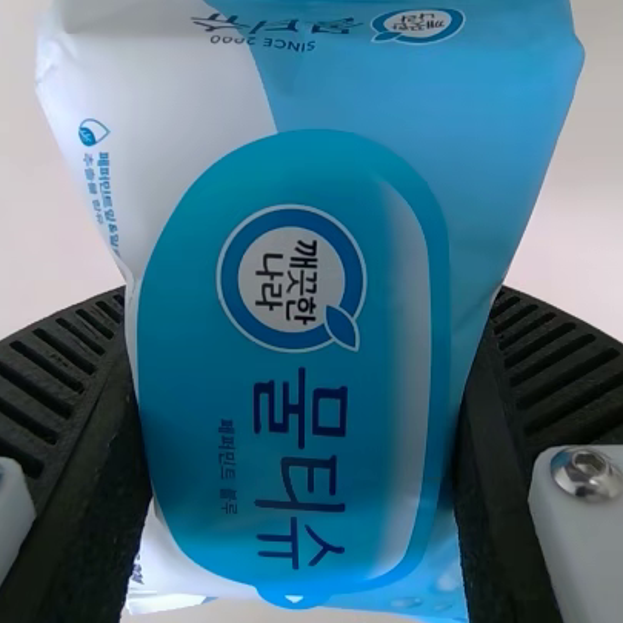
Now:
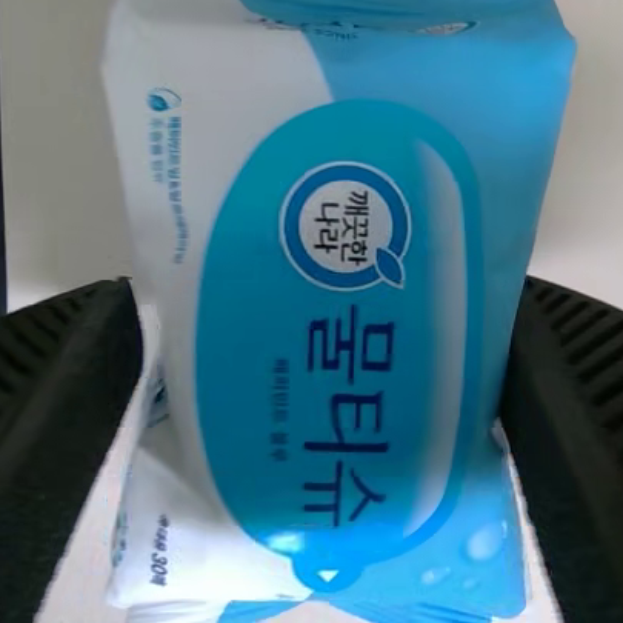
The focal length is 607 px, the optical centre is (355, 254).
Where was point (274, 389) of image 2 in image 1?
moved
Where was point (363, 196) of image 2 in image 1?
moved
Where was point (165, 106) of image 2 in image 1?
moved
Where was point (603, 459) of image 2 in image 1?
on the gripper
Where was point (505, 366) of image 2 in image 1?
on the gripper
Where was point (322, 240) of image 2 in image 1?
moved
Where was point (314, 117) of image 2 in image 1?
moved
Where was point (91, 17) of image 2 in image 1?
out of view
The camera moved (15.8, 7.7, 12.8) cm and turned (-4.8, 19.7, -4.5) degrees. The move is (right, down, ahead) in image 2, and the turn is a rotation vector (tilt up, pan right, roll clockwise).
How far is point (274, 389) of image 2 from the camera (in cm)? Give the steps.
In image 1: it moved, so can't triangulate
Depth by eye ≈ 8.9 cm
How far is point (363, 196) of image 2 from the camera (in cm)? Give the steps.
In image 1: it moved, so can't triangulate
Depth by eye ≈ 8.4 cm
